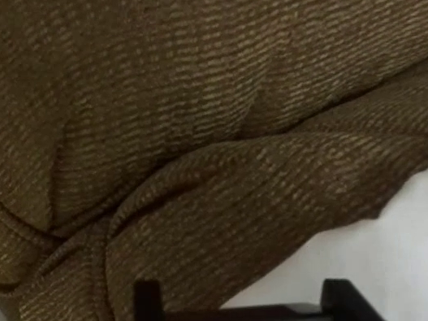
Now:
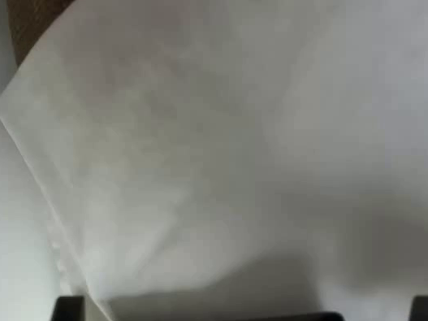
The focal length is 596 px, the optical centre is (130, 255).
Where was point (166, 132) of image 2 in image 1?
out of view
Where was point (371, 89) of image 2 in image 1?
out of view
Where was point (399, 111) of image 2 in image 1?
out of view
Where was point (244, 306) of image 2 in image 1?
out of view
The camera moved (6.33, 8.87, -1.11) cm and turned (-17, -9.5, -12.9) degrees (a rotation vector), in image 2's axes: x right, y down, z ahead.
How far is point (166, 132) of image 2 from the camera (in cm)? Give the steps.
In image 1: out of view, so can't triangulate
Depth ~ 22.7 cm
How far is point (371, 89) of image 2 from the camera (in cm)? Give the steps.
In image 1: out of view, so can't triangulate
Depth ~ 18.3 cm
